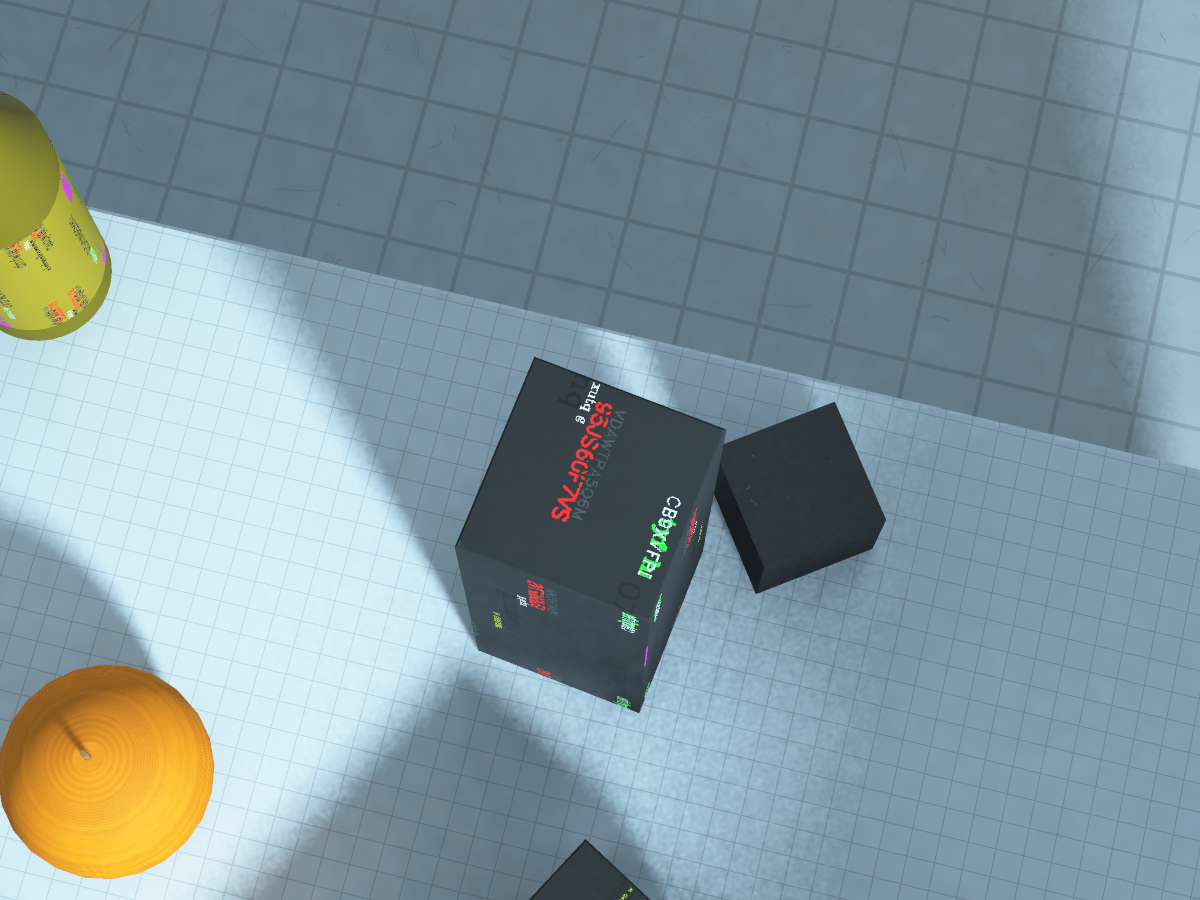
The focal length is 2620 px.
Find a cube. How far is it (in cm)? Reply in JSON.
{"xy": [797, 498], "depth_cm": 101.7}
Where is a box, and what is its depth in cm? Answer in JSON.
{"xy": [588, 532], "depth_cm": 87.0}
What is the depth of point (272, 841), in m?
1.03
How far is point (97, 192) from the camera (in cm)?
181.4
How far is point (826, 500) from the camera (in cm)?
101.7
